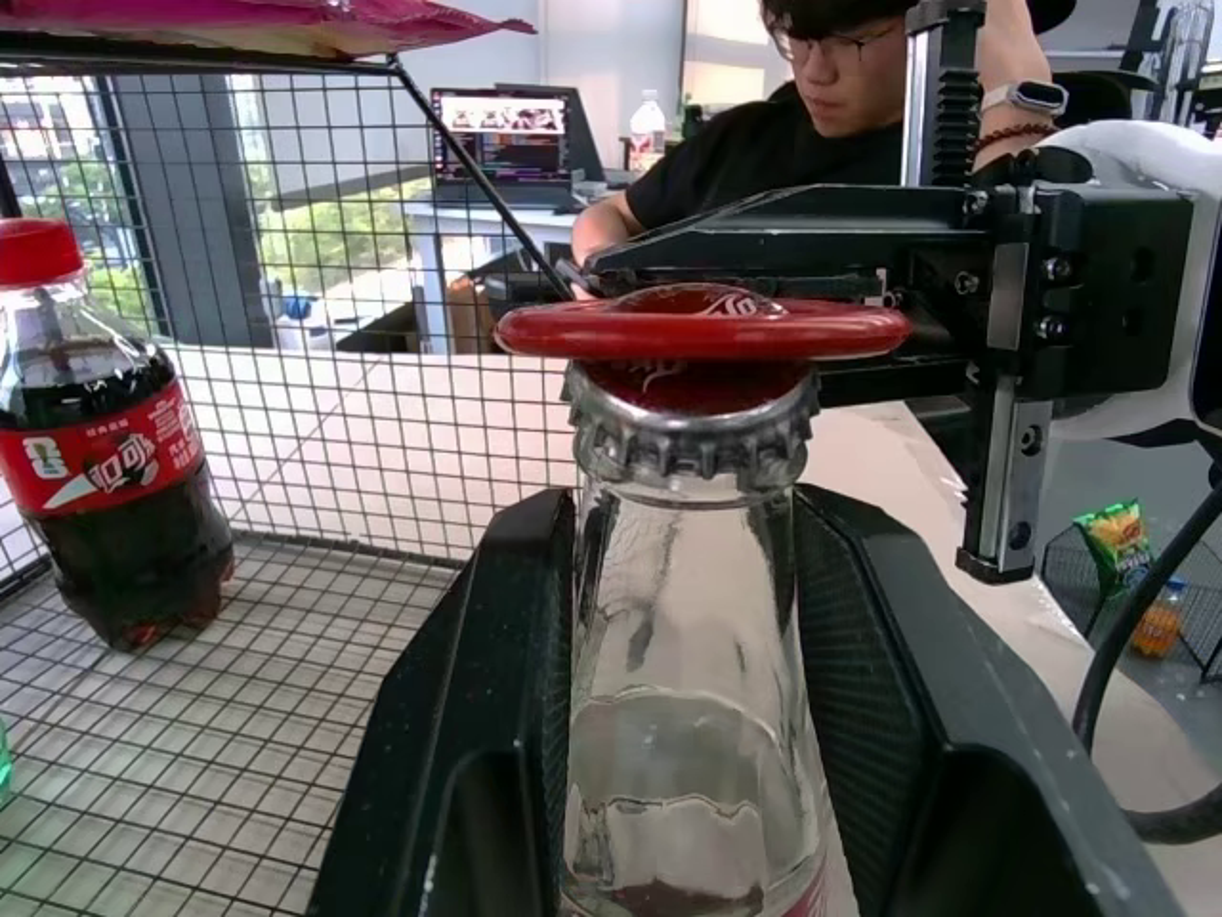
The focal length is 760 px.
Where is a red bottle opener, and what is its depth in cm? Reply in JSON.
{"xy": [705, 331], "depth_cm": 7.5}
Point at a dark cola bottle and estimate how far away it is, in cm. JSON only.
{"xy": [102, 449], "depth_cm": 24.6}
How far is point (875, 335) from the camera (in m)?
0.078
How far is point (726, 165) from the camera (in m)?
0.922
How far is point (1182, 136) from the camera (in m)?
0.143
